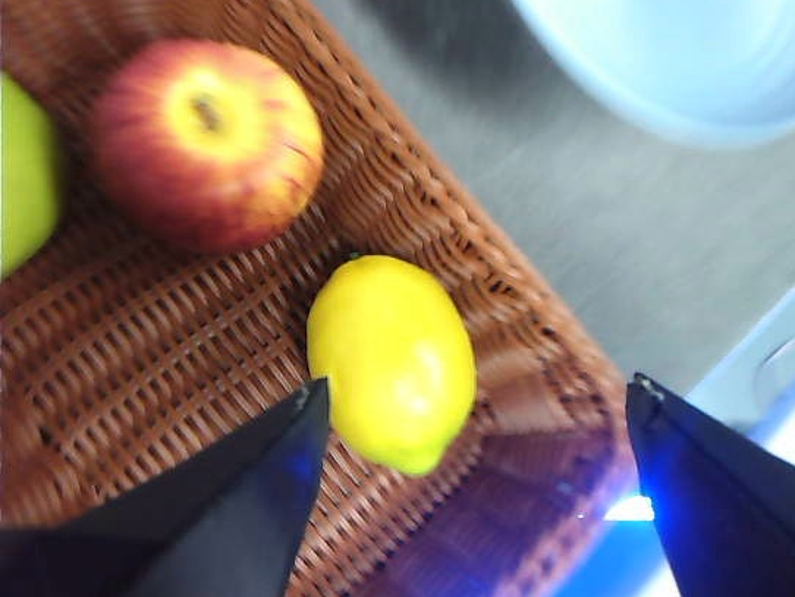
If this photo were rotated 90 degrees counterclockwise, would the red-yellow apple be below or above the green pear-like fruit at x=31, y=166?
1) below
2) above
2) above
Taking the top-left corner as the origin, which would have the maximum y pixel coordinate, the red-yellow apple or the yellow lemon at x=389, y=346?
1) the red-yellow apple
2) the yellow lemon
2) the yellow lemon
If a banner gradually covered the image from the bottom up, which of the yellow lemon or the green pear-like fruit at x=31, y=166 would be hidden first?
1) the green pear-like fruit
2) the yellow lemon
2) the yellow lemon
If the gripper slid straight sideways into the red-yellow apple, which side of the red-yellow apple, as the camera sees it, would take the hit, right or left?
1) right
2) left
1) right
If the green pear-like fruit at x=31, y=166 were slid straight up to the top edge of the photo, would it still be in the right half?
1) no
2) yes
1) no
